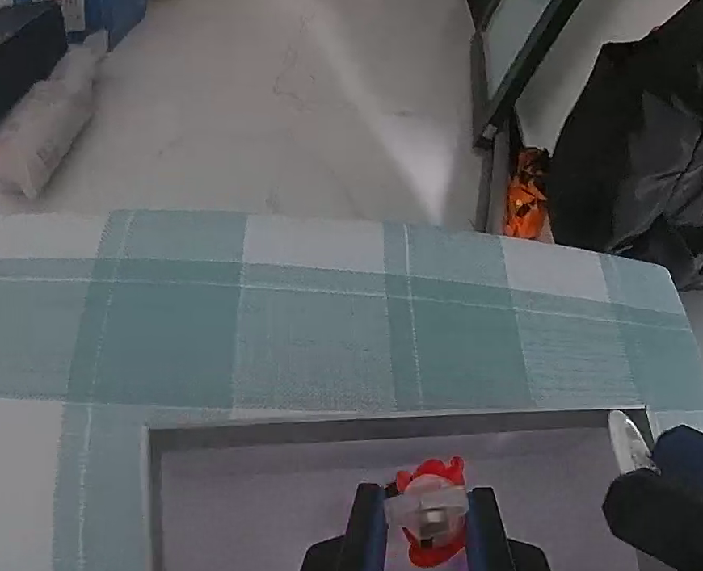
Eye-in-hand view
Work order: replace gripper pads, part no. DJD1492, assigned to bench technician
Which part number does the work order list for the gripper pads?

DJD1492

What's the z-distance of the surface at [257, 393] from the camera? Measure in centimetres.

20.3 centimetres.

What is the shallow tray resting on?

It is resting on a cloth with a checked pattern.

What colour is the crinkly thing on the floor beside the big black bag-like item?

Orange and black

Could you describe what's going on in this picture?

Dark gripper fingers are positioned around a small object with a clear or pale middle, over a shallow tray on a checked cloth. Beyond the cloth is a pale floor with a few things along its edges, including a plastic-wrapped bundle on the left and a large black item on the right.

